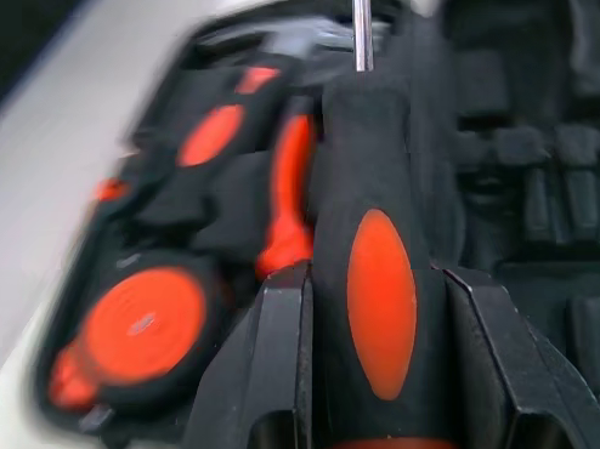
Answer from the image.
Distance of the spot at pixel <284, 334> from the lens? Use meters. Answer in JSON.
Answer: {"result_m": 0.065}
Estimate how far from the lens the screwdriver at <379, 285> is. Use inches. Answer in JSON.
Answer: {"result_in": 2.9}
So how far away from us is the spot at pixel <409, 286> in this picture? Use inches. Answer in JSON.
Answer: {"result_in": 2.9}
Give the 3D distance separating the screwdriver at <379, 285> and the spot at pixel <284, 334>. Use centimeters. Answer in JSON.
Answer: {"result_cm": 1.8}
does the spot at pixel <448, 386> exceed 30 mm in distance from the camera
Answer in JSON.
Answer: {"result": true}
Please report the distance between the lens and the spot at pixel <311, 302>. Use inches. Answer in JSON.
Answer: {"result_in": 2.9}
